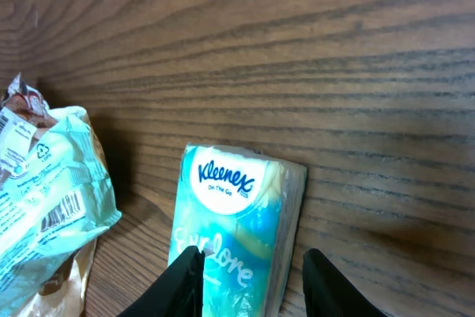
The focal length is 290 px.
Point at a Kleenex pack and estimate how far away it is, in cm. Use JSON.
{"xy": [241, 186], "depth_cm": 11.1}
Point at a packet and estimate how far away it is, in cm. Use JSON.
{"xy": [49, 210], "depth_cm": 15.6}
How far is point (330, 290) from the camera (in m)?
0.066
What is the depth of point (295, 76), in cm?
13.1
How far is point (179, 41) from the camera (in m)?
0.166
